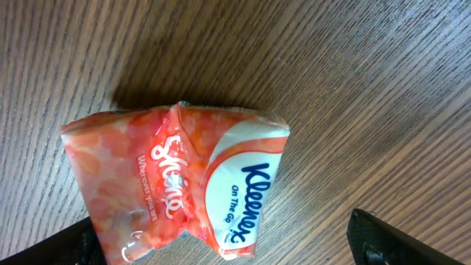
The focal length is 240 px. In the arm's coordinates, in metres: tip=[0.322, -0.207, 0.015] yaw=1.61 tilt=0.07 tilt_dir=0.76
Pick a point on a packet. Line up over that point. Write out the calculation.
Packet: at (174, 164)
Spot straight below the gripper: (232, 219)
Error right in the picture ~ -0.020 m
Error up in the picture ~ 0.028 m
Picture right, in the arm's axes = (cos(yaw), sin(yaw)) = (cos(1.61), sin(1.61)) = (-0.039, 0.999)
Picture up, in the arm's axes = (-sin(yaw), cos(yaw)) = (-0.999, -0.039)
Move = error right * picture right + error up * picture up = -0.020 * (-0.039, 0.999) + 0.028 * (-0.999, -0.039) = (-0.027, -0.021) m
Target = tip + move = (0.322, -0.207) + (-0.027, -0.021) = (0.295, -0.228) m
Length of the move = sqrt((-0.027)**2 + (-0.021)**2) = 0.034 m
Lined up already (within 0.02 m)? 0.034 >= 0.02, so no
